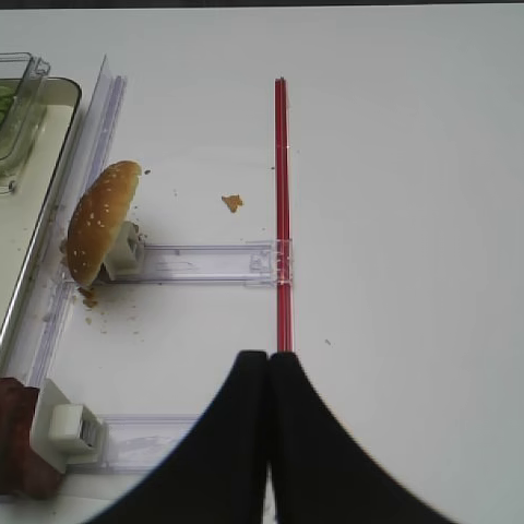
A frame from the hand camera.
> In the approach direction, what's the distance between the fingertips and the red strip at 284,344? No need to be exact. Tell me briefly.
Approximately 22 cm.
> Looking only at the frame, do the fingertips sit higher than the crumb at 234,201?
No.
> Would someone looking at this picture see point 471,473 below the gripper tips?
Yes.
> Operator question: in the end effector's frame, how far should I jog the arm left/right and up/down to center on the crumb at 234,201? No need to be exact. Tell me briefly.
You'd move 3 cm to the left and 6 cm down.
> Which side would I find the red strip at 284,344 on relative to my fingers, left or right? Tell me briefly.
Confirmed: right.
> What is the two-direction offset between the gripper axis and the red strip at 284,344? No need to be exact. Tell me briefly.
Shift 1 cm to the right and 12 cm down.
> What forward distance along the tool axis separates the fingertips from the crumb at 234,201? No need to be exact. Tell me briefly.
The crumb at 234,201: 33 cm.
